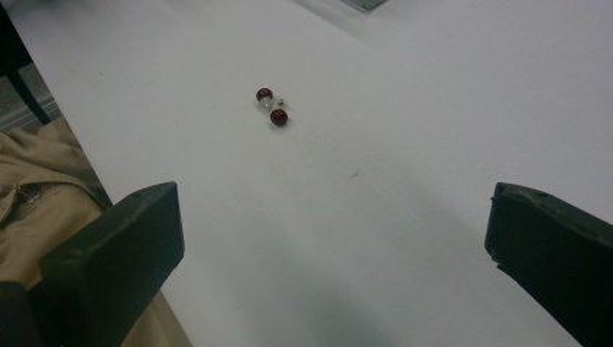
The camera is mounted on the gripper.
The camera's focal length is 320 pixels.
The real-world distance between the surface at 313,266 and the surface at 418,146 is approximately 96 mm.
The real-world distance between the surface at 175,123 and the surface at 84,184 is approximately 71 mm.
The real-world distance between the surface at 417,44 and the surface at 406,52 is approximately 13 mm.
The surface at 406,52 is at a depth of 234 mm.
Comparing the surface at 417,44 with the surface at 418,146, the object at greater depth is the surface at 417,44.
From the lens, the surface at 188,327 is about 151 mm away.
The estimated depth of the surface at 313,266 from the camera is 161 mm.
